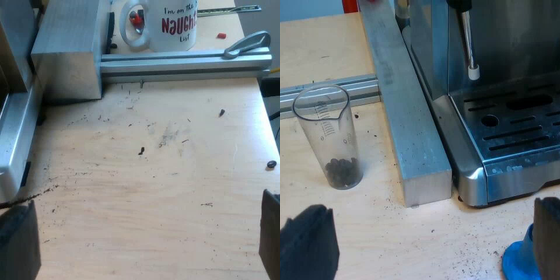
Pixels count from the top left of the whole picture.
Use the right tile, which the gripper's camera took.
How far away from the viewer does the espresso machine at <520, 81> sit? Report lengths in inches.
16.8 inches
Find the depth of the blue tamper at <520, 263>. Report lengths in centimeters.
30.1 centimeters
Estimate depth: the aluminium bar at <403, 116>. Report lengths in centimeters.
40.2 centimeters
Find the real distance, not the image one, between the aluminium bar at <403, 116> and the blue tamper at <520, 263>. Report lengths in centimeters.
19.7 centimeters
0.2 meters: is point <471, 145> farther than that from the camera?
Yes
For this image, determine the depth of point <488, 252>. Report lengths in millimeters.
337 millimeters
